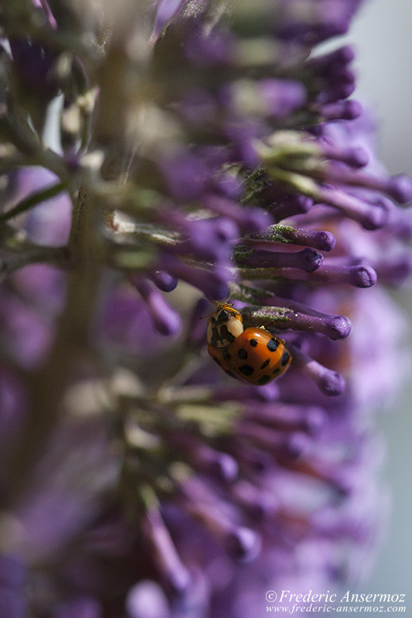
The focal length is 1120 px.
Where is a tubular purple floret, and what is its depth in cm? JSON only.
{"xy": [298, 321], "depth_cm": 8.6}
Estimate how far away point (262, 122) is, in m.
0.088
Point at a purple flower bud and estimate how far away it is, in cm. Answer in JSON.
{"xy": [199, 277], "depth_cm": 8.5}
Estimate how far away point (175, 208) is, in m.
0.089
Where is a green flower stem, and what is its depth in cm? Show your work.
Pixel: (61, 349)
Opposite edges: (18, 501), (95, 202)
Size in the image = √((95 - 18)² + (501 - 202)²) = 309 px
Actual size ≈ 3.1 cm
Depth = focal length · actual size / size in the image = 1120 · 3.1 / 309 = 11.2 cm
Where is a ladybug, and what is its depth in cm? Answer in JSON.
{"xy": [245, 347], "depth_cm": 8.7}
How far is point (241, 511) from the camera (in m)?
0.108
